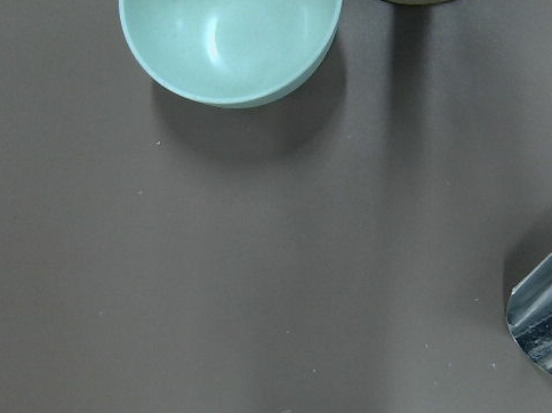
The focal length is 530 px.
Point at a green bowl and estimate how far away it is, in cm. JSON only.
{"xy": [224, 34], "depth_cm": 35.8}
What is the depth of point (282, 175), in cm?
35.5
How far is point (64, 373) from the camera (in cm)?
36.1
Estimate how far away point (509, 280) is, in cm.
33.6
